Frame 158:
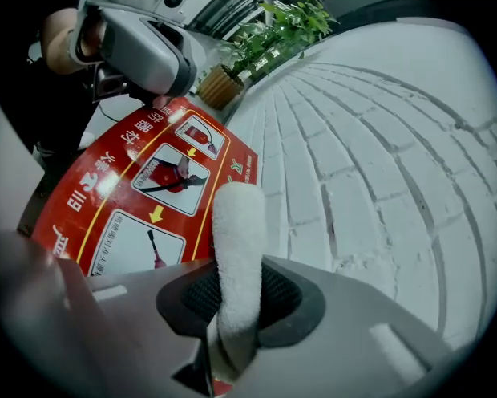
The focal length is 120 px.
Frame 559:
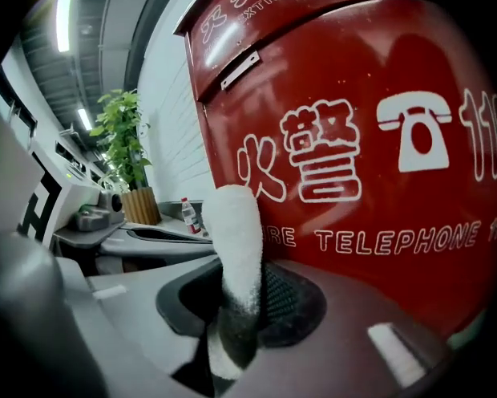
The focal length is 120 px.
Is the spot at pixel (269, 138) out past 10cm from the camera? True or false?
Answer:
False.
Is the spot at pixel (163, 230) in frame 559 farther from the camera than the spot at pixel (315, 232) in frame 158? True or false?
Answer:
False.
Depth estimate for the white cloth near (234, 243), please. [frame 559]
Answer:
8.3cm.
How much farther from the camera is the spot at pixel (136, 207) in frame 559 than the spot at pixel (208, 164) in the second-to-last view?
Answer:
73.3cm.
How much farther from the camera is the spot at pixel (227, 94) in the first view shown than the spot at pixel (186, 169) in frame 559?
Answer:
32.5cm.
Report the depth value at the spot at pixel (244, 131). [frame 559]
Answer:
9.3cm.
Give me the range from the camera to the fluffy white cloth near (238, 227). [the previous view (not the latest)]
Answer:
8.5cm.
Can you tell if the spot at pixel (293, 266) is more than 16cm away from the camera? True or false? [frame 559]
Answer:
False.
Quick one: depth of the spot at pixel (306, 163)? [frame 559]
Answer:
7.1cm.
